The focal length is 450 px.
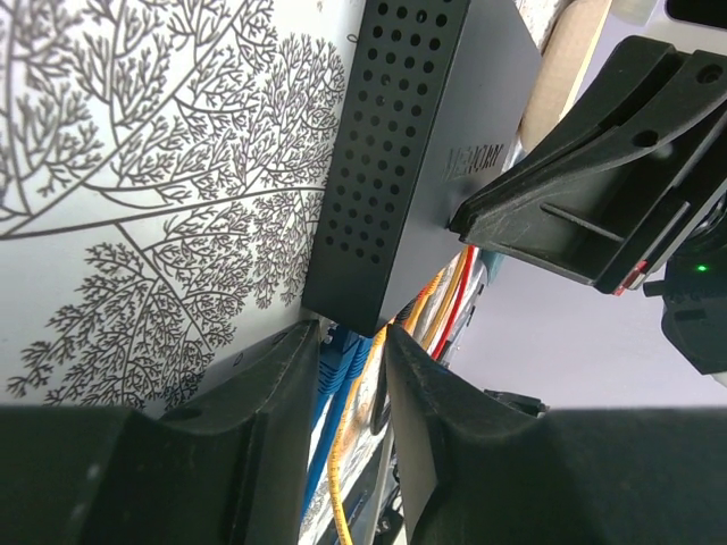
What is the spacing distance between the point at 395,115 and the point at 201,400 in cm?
7.9

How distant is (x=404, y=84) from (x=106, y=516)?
0.344ft

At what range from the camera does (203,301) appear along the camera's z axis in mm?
96

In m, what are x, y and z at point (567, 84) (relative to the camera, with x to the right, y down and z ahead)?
(0.178, -0.161, 0.369)

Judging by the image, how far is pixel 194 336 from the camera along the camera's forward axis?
97 millimetres

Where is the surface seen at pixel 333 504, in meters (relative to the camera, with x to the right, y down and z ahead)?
(-0.012, 0.130, 0.252)

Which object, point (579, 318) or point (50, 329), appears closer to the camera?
point (50, 329)

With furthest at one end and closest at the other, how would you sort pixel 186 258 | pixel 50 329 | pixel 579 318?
pixel 579 318, pixel 186 258, pixel 50 329

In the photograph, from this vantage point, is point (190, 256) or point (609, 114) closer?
point (190, 256)

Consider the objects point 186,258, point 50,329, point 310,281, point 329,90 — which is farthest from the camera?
point 310,281

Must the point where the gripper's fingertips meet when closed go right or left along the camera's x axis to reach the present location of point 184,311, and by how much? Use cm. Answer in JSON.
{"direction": "left", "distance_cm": 3.4}

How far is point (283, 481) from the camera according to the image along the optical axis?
0.252ft

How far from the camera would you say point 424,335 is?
1.292 feet

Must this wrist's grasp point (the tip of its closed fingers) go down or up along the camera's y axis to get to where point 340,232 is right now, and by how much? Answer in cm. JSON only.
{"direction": "up", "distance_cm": 3.0}

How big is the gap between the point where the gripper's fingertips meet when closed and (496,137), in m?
0.112

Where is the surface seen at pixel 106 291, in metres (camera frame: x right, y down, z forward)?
(-0.040, 0.002, 0.072)

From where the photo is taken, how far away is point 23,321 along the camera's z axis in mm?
61

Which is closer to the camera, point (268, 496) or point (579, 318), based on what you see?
point (268, 496)

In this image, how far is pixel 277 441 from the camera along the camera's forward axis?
7.1 centimetres

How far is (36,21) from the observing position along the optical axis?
50mm

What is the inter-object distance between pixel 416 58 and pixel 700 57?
0.143m

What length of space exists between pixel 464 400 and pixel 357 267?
0.055 meters

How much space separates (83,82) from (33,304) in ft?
0.102

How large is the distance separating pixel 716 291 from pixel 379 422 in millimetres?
225

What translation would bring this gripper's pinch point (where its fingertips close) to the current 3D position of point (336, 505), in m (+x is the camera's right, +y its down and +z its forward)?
(-0.009, 0.112, 0.103)

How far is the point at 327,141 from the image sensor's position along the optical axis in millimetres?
116

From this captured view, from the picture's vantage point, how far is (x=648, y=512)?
0.029 meters
